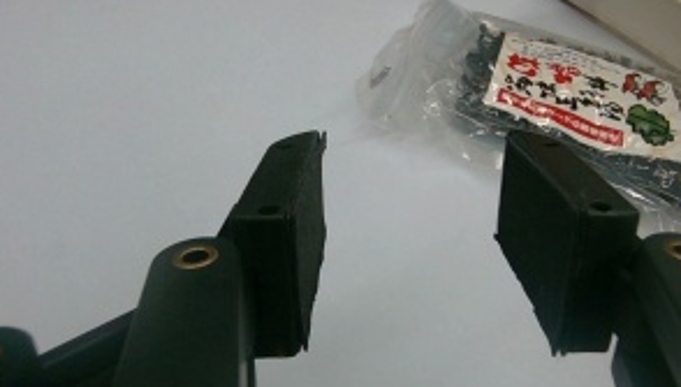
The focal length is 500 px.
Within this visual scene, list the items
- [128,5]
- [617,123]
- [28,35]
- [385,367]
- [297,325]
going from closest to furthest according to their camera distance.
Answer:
[297,325] < [385,367] < [617,123] < [28,35] < [128,5]

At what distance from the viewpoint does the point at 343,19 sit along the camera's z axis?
1.266 feet

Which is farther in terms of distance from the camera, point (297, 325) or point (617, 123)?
point (617, 123)

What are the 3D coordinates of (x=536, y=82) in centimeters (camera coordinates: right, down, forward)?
(12.6, -7.1, 31.3)

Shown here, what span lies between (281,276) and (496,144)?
22.8 centimetres

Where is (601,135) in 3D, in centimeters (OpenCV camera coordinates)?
(15.5, -3.4, 28.7)

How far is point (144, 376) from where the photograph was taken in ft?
0.189

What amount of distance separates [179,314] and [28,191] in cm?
21.0

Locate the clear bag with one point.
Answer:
[587,114]

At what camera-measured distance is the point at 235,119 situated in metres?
0.290

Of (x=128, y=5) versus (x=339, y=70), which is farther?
(x=128, y=5)

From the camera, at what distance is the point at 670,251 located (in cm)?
7.2

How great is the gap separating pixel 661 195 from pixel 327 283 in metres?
0.189

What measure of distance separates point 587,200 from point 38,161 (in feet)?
0.832

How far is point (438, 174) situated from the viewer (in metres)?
0.277

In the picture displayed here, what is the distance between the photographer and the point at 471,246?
0.243 meters

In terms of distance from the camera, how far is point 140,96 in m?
0.295

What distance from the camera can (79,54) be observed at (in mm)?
316
